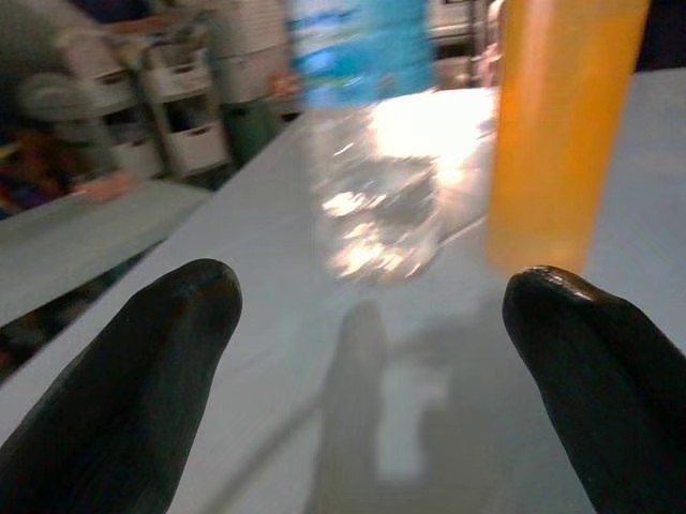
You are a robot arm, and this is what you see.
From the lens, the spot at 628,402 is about 64 mm away.
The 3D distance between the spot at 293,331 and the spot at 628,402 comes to 155 mm.
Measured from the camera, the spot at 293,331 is 203 mm away.
